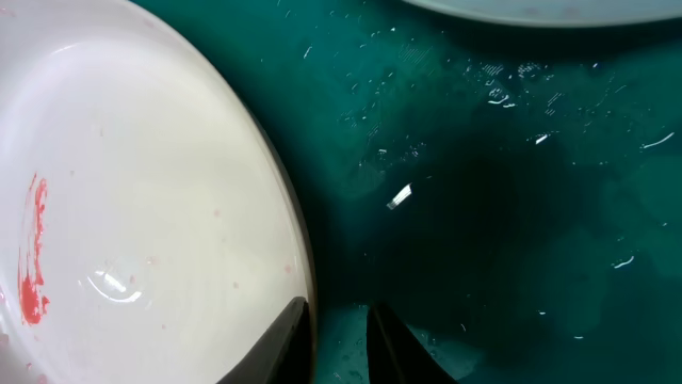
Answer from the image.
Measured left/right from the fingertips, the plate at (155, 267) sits 67 mm to the left.
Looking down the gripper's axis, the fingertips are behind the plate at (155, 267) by 30 mm.
